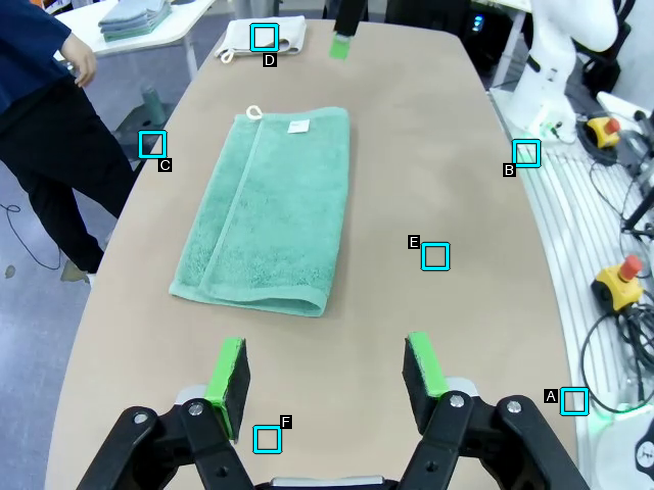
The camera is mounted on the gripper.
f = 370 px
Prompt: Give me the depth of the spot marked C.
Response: The camera is separated from the spot marked C by 124.8 centimeters.

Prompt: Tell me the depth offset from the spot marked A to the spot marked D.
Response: Taking the spot marked A as the reference, the spot marked D is farther away by 25.7 centimeters.

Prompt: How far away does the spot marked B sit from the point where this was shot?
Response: Along the camera's viewing axis, the spot marked B is 77.2 centimeters out.

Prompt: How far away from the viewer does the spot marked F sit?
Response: The scene depth at the spot marked F is 32.8 centimeters.

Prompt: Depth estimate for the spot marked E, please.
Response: The picture puts the spot marked E at a depth of 44.7 centimeters.

